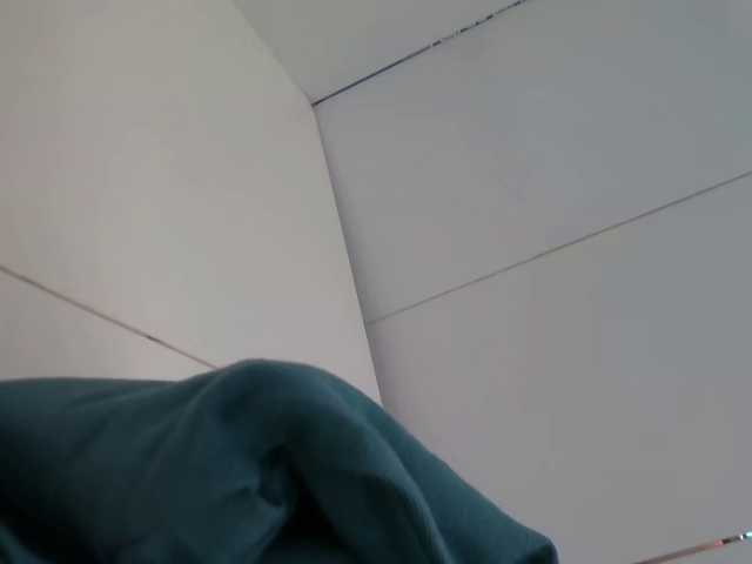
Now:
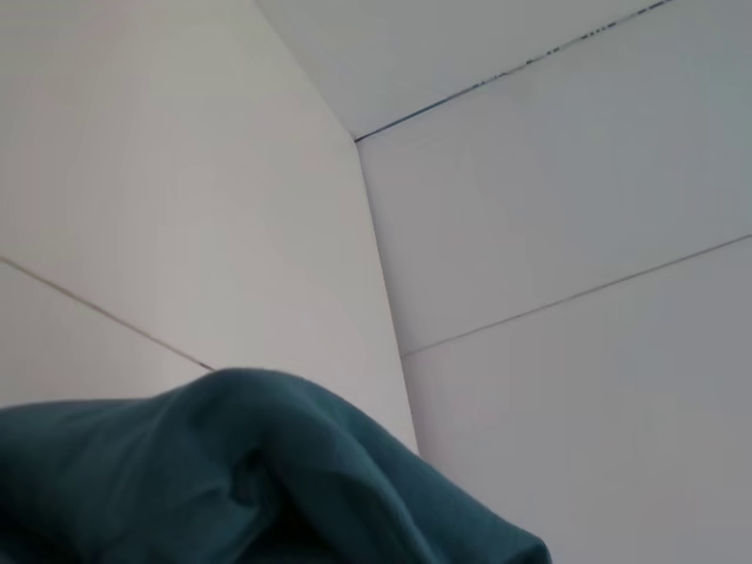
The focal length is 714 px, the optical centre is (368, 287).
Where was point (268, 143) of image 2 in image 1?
[218, 108]
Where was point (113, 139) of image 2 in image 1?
[43, 105]
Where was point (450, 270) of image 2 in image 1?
[412, 235]
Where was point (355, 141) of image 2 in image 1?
[312, 105]
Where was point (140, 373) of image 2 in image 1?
[79, 351]
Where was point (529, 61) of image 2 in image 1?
[487, 18]
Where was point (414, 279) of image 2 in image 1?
[376, 245]
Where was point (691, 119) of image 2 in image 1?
[649, 74]
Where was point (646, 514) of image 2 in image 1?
[609, 470]
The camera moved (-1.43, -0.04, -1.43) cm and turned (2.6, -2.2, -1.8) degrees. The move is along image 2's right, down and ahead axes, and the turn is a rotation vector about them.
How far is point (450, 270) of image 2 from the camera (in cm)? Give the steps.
Same point in image 1: (412, 235)
Lens distortion: small
Corrected for the turn = (412, 235) rotated by (-2.6, 2.2, 1.8) degrees = (441, 269)
Disparity in x = 441 − 450 = -9 px, too small to triangulate
Estimated depth ≈ 103.4 cm
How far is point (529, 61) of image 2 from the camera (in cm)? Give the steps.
Same point in image 1: (487, 18)
Lens distortion: small
Corrected for the turn = (487, 18) rotated by (-2.6, 2.2, 1.8) degrees = (521, 57)
Disparity in x = 521 − 529 = -8 px, too small to triangulate
Estimated depth ≈ 106.9 cm
